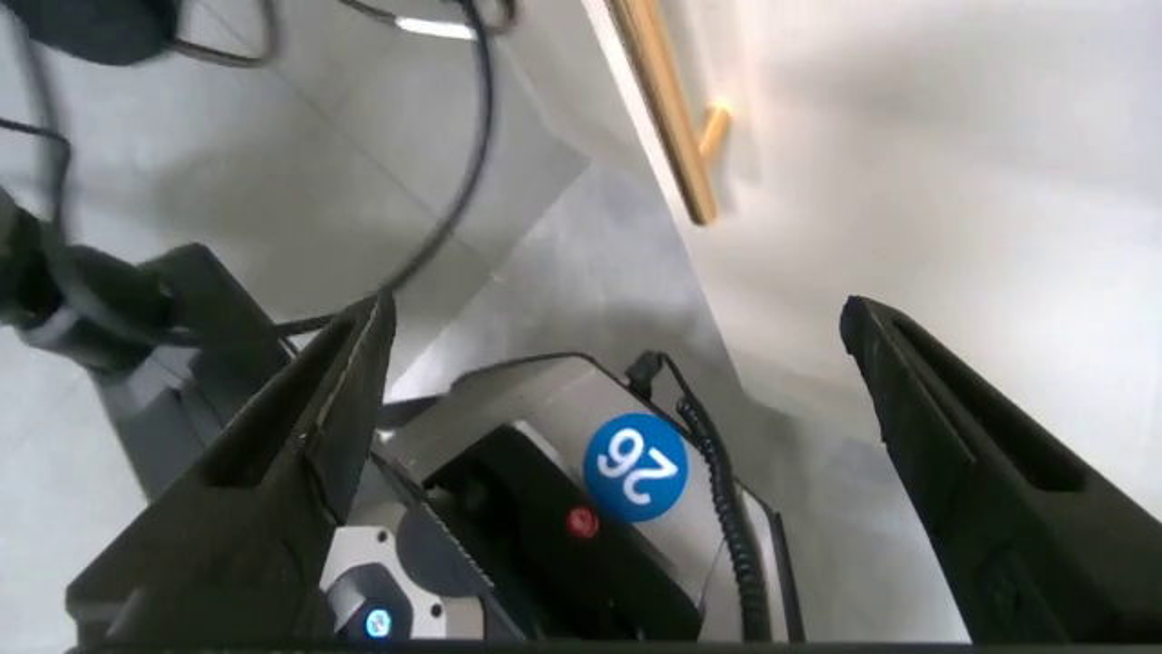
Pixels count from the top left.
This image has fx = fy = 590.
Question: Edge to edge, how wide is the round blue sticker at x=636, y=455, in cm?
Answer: 10.2 cm

